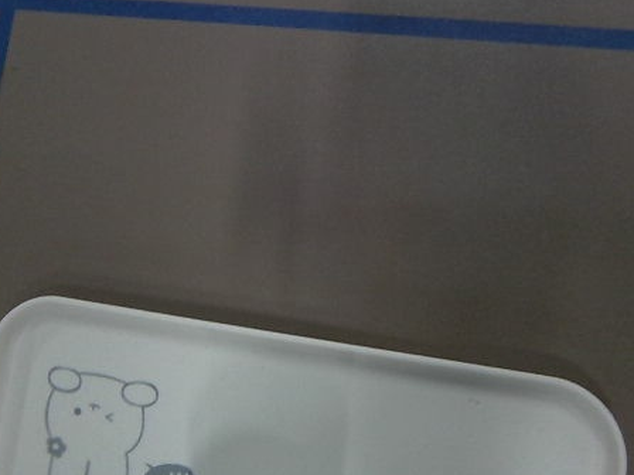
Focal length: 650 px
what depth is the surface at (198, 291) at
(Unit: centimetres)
33.6
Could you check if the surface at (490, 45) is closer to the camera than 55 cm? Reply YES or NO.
YES
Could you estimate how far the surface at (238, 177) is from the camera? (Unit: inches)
13.2
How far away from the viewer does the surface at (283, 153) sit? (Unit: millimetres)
333
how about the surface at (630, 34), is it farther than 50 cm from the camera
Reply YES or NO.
NO
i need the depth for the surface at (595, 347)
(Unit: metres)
0.304
